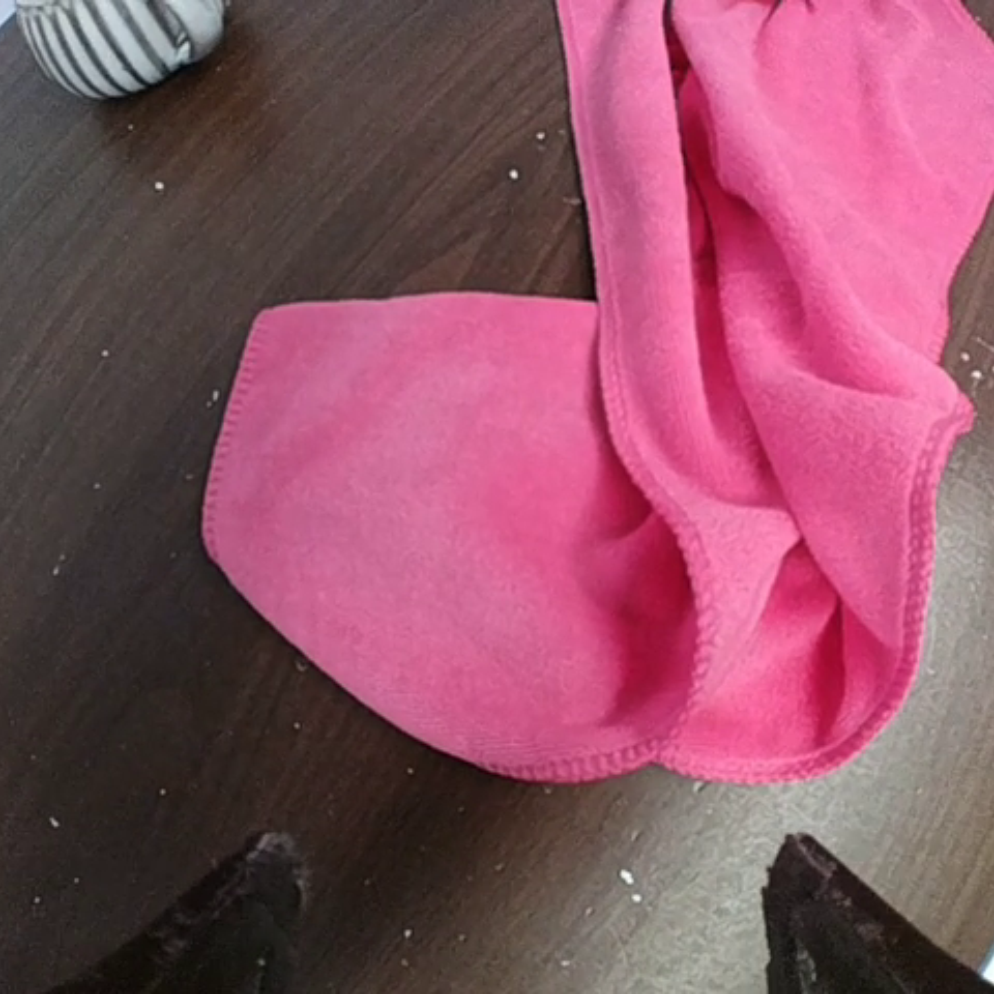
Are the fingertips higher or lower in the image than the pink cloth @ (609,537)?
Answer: lower
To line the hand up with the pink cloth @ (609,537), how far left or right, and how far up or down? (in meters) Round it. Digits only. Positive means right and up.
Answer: +0.02, +0.00
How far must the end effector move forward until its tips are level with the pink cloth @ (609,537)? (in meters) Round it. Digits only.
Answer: 0.11
